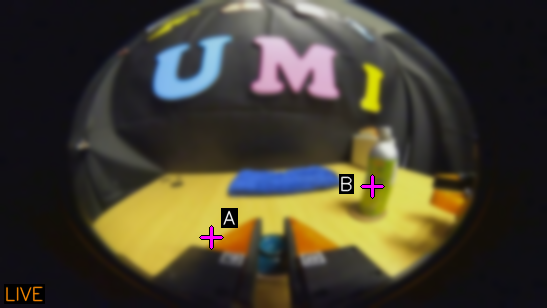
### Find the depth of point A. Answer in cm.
18.5 centimeters

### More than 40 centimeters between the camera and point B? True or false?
False

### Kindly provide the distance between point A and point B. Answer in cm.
30.7 centimeters

